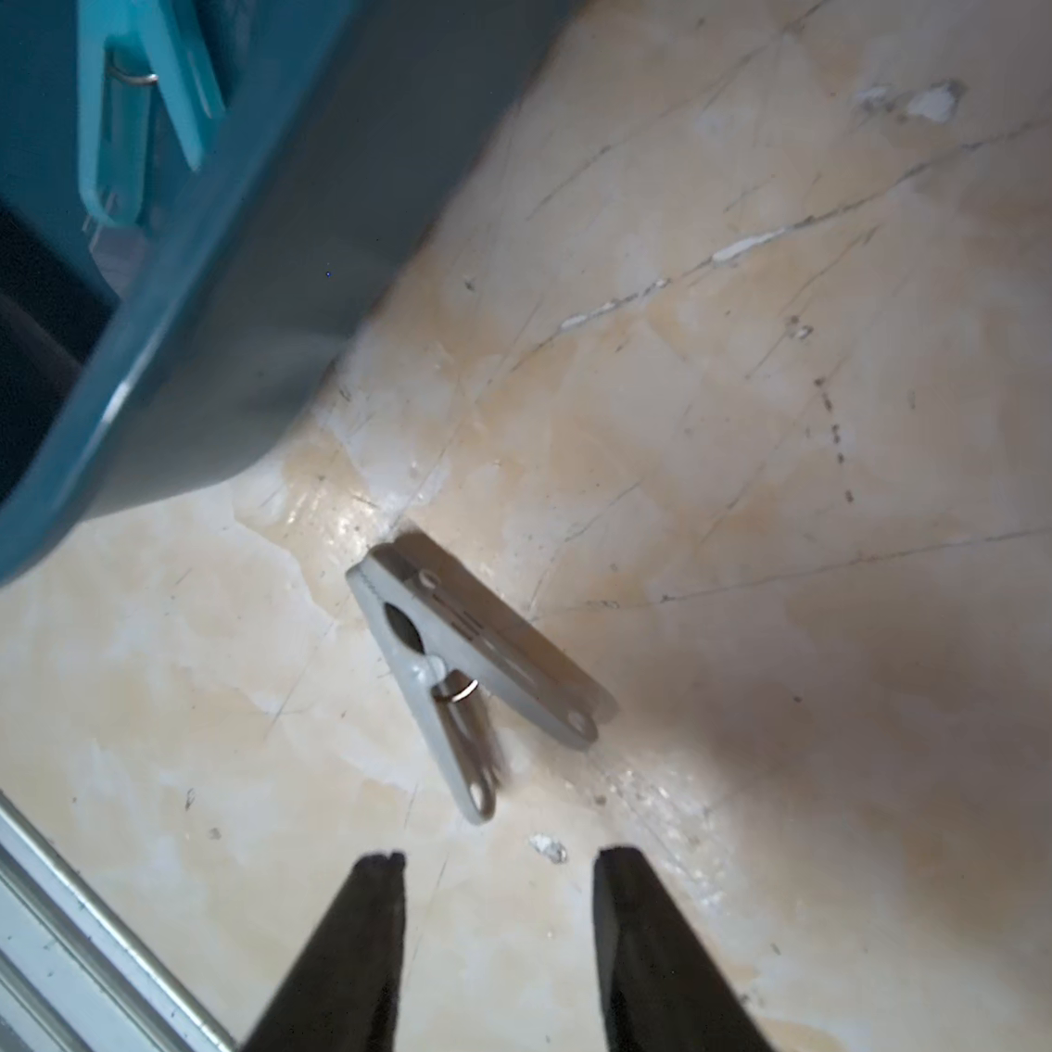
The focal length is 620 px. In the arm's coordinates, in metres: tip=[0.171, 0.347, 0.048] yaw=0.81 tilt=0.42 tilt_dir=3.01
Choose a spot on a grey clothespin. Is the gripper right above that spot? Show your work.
Grey clothespin: pixel (451, 658)
Spot straight below the gripper: (559, 786)
Error right in the image ≈ -0.020 m
Error up in the image ≈ 0.028 m
Image right, in the arm's axes = (cos(yaw), sin(yaw)) = (cos(0.81), sin(0.81)) = (0.689, 0.724)
Image up, in the arm's axes = (-sin(yaw), cos(yaw)) = (-0.724, 0.689)
Move = error right × image right + error up × image up = -0.020 × (0.689, 0.724) + 0.028 × (-0.724, 0.689) = (-0.034, 0.005) m
Target = tip + move = (0.171, 0.347) + (-0.034, 0.005) = (0.137, 0.352) m
Length of the move = √((-0.034)² + 0.005²) = 0.034 m
Lined up (within 0.02 m)? 0.034 ≥ 0.02, so no
